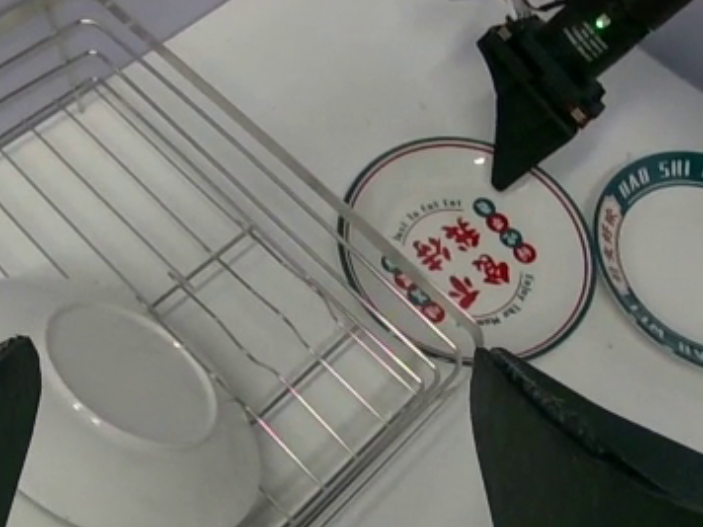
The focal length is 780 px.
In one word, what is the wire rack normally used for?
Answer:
Drying
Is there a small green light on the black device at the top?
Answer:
Yes, a small green light is glowing on the black device.
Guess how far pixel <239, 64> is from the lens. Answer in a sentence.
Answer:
That's 0.675 m.
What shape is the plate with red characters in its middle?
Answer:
The plate is round.
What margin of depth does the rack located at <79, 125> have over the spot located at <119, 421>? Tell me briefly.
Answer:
by 0.230 m
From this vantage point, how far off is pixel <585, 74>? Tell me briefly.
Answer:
0.564 m or so.
